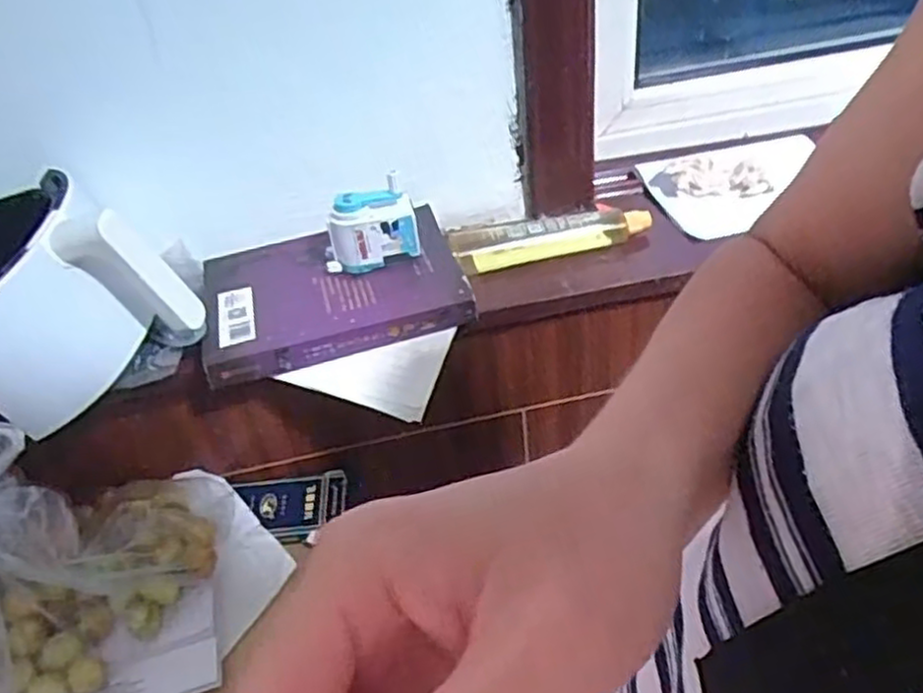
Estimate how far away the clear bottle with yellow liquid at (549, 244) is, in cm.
72.6
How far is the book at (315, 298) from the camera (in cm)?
70.2
